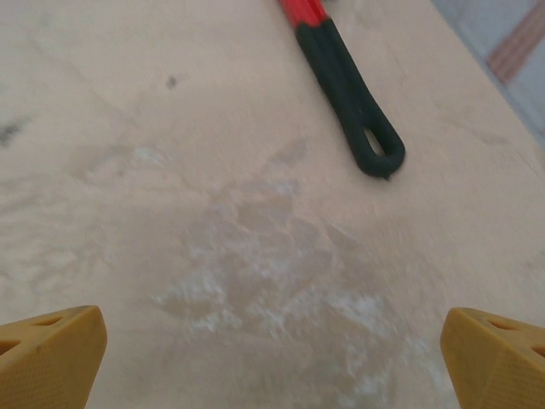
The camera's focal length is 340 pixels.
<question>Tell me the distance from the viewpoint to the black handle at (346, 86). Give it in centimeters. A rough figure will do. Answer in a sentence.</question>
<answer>It's 20 cm away.</answer>
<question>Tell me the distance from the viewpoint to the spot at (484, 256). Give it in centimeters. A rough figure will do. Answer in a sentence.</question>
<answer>It's 17 cm away.</answer>
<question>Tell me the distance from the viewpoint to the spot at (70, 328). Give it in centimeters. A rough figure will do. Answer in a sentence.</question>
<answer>It's 8 cm away.</answer>
